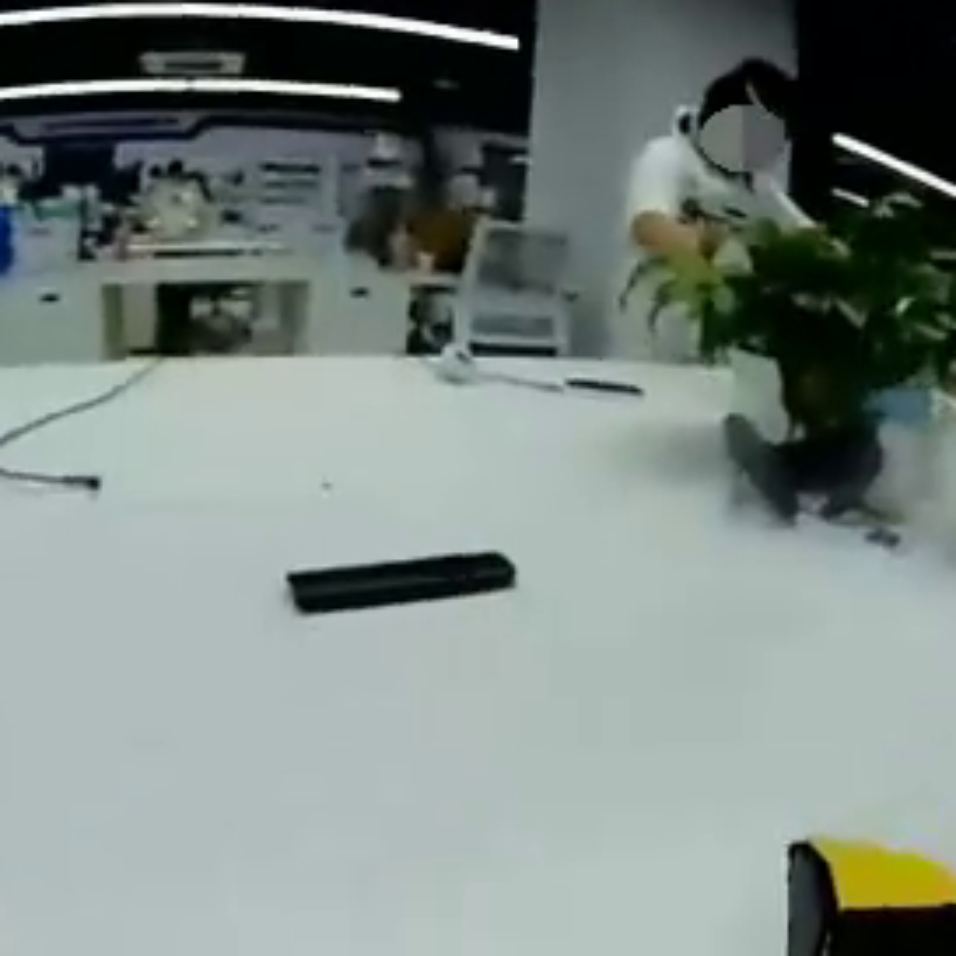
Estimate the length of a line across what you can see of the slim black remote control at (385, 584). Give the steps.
Actual size ≈ 15.0 cm
Endpoints: (289, 595), (515, 570)
Size in pixels = √((515 - 289)² + (595 - 570)²) = 227 px
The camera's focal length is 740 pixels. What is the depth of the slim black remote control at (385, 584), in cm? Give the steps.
Depth = focal length · actual size / size in pixels = 740 · 15.0 / 227 = 48.9 cm
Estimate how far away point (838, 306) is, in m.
0.626
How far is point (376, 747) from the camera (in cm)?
33.1
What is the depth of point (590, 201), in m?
3.337
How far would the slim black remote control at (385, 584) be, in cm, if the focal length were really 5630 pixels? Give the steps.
Depth = focal length · actual size / size in pixels = 5630 · 15.0 / 227 = 372.0 cm
